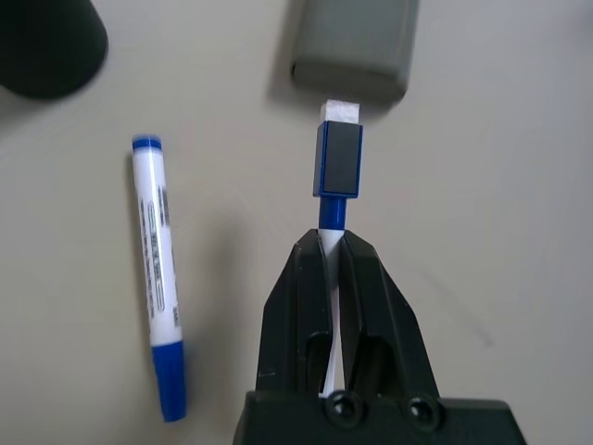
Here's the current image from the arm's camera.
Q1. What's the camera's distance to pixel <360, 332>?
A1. Looks like 8.3 cm.

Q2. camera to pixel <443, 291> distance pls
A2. 18.9 cm, roughly.

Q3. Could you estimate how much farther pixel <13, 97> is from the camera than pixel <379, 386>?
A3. Around 10.2 cm, I think.

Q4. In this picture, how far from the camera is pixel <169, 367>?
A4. Its depth is about 16.4 cm.

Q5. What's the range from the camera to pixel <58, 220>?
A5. I'd estimate 18.5 cm.

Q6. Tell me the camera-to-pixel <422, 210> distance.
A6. Looks like 19.5 cm.

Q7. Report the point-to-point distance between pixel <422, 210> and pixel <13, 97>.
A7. Roughly 22.1 cm.

